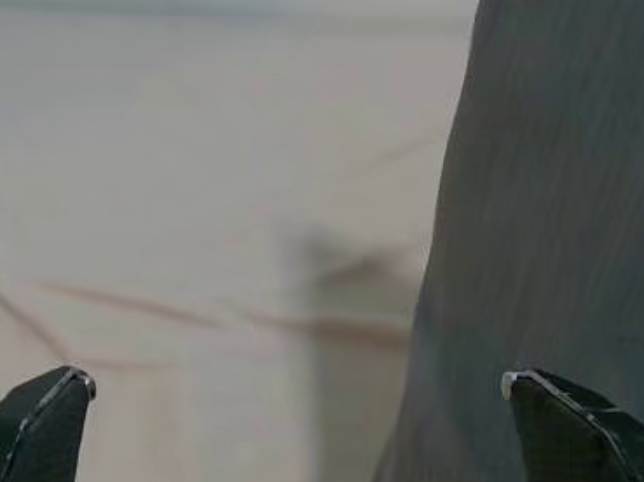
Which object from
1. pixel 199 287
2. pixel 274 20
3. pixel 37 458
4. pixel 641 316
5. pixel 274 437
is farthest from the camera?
pixel 274 20

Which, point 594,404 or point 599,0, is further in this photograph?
point 599,0

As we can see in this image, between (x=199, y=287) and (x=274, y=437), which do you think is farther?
(x=199, y=287)

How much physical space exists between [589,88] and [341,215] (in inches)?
14.83

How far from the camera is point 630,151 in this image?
0.148 metres

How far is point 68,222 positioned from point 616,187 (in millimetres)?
427

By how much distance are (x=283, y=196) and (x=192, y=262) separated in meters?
0.102

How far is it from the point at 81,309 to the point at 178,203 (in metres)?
0.129

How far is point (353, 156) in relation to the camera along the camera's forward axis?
0.603 m

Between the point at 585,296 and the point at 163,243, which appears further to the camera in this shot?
the point at 163,243

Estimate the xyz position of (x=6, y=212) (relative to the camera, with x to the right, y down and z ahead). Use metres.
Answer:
(-0.233, -0.022, 0.512)

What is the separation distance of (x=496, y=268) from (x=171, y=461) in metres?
0.230

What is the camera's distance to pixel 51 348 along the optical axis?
0.407m

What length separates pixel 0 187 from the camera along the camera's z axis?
0.537 metres

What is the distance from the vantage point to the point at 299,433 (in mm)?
372

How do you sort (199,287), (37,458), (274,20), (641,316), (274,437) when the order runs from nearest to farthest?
(37,458), (641,316), (274,437), (199,287), (274,20)

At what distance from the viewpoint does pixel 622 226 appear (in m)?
0.151

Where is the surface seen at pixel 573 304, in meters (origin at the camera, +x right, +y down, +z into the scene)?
(0.054, 0.014, 0.160)

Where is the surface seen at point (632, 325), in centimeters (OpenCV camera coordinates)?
(6.1, 1.7, 14.5)

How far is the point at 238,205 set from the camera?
53.6 cm

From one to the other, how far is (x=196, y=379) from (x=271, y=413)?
0.158 feet

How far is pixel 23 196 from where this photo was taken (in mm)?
528

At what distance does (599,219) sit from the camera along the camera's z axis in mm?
157
